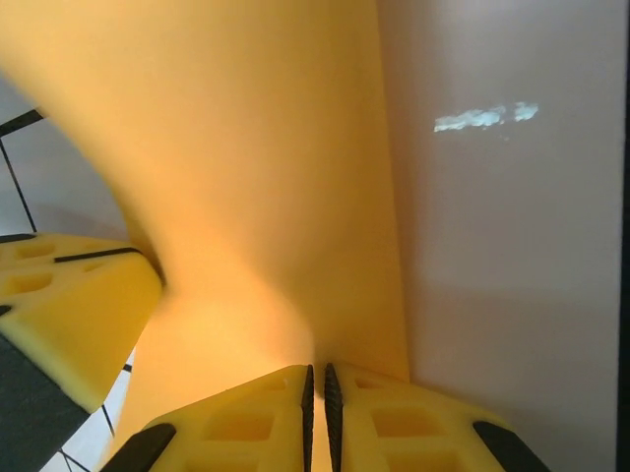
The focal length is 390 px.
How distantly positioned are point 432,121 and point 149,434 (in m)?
0.067

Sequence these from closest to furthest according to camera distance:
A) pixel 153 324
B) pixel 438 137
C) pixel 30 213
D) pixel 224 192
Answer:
pixel 438 137, pixel 224 192, pixel 153 324, pixel 30 213

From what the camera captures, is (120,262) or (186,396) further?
(186,396)

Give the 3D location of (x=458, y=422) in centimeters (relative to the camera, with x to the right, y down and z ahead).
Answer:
(2.4, 3.0, 6.3)

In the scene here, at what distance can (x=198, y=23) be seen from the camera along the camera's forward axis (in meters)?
0.079

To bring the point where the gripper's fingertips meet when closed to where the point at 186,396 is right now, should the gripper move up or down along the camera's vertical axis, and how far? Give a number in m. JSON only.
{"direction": "down", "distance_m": 0.022}

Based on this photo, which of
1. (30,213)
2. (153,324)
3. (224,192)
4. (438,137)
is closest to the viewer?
(438,137)

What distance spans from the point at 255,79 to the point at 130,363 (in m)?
0.130

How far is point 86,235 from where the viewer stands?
0.140 m

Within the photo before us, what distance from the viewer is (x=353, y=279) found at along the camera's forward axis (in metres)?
0.078

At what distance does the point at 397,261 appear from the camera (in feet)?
0.236

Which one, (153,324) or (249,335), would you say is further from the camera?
(153,324)

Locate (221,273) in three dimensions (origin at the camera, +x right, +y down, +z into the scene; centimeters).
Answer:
(-2.4, 0.9, 10.1)

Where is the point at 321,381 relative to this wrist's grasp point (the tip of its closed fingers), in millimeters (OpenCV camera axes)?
(0, 0, 2)

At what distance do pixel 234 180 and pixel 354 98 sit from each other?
34mm

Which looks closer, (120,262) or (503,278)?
(503,278)

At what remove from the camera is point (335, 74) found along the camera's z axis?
0.217ft

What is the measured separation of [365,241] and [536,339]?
0.033m

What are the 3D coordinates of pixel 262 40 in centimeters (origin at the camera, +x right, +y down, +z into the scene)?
(-1.0, -3.7, 7.2)

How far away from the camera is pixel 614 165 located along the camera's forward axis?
1.99 inches

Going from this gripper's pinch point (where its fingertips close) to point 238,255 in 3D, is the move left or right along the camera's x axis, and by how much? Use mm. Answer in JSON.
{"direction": "left", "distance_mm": 21}

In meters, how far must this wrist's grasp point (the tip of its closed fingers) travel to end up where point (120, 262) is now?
0.064

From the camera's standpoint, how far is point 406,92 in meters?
0.061

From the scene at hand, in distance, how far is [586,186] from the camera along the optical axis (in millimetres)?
53

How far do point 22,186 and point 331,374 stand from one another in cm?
15.3

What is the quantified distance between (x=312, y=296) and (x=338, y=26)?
53mm

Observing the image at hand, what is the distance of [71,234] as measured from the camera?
147 mm
